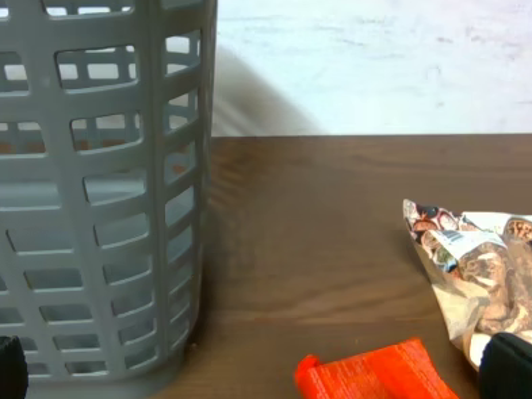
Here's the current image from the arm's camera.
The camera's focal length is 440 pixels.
* **remaining stroke from fingertips to the grey basket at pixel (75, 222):** 8.2 centimeters.
* **the grey basket left-right relation to gripper:** Left.
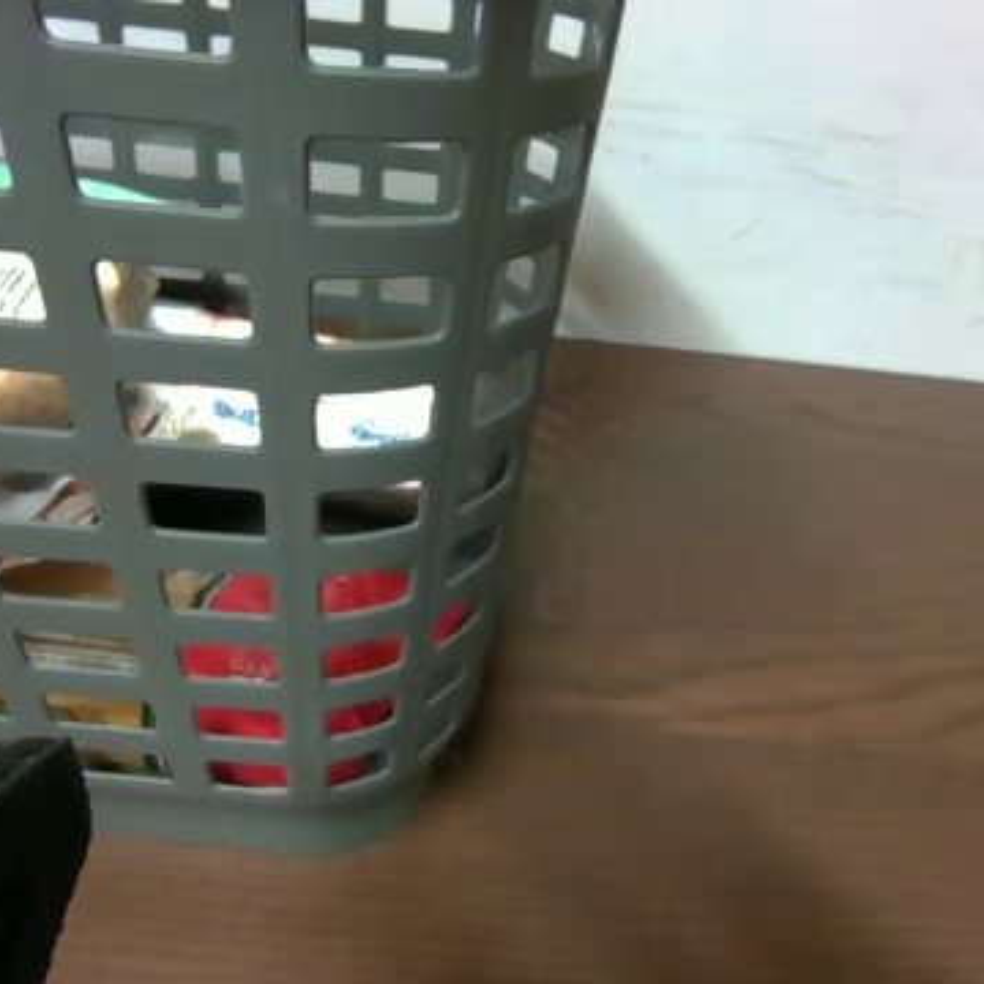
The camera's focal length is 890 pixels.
* **remaining stroke from fingertips to the grey basket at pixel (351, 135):** 7.0 centimeters.
* **the grey basket left-right relation to gripper:** Left.
